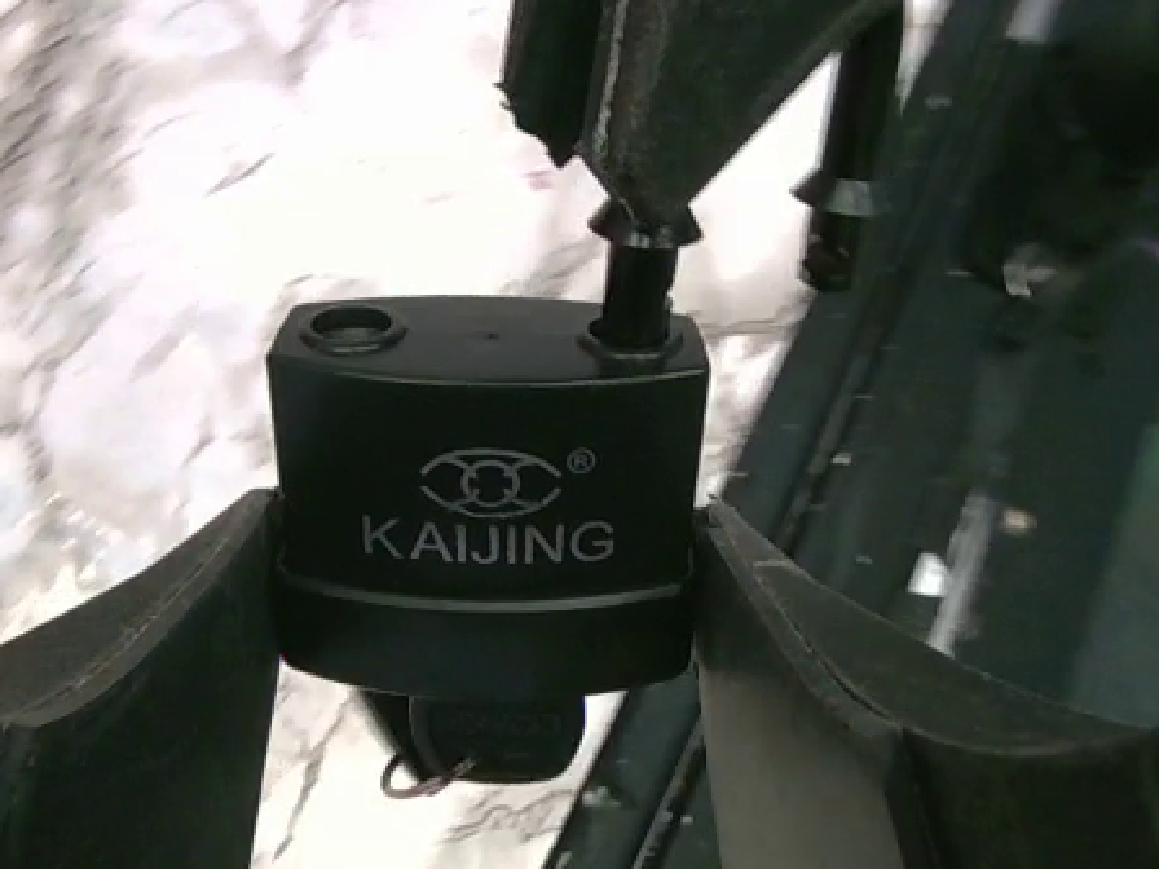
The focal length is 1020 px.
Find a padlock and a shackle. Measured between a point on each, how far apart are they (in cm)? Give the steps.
Padlock: at (485, 500), depth ≈ 12.3 cm
Shackle: at (640, 293), depth ≈ 12.1 cm
Gap in the image plane ≈ 3.1 cm
Depth gap = 12.3 − 12.1 = 0.2 cm
Total distance = √(gap in the image plane² + depth gap²) = √(3.1² + 0.2²) = 3.1 cm
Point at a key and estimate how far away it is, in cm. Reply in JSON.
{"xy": [482, 740], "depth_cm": 14.4}
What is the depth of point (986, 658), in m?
0.373
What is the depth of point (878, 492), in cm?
37.4
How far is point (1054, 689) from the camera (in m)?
0.378
